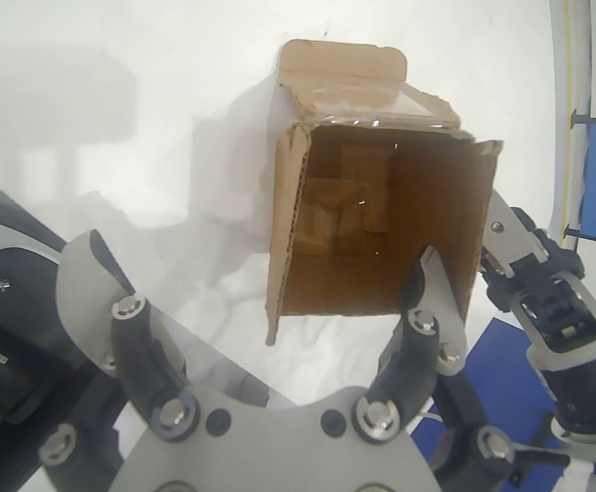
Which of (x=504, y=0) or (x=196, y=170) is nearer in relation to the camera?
(x=196, y=170)

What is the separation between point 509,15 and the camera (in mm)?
287

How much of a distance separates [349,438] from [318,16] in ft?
0.707

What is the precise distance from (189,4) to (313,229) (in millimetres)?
146

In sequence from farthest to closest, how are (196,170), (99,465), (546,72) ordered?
(546,72) → (196,170) → (99,465)

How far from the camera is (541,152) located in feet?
1.456

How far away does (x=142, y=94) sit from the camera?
123mm

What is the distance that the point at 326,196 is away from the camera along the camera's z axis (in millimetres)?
191

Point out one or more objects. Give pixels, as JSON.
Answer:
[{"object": "carton", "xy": [380, 209]}]

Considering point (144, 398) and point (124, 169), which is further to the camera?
point (124, 169)

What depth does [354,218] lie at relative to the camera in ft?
0.643

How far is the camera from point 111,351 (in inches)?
3.08

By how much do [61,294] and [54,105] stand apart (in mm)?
88

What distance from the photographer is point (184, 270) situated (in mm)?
162

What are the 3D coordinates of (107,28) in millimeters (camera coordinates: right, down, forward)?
(-86, -99, 107)

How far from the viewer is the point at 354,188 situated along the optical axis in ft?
0.630

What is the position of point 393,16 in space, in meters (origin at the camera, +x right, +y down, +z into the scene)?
(0.073, -0.175, 0.198)

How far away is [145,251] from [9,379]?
1.692 feet
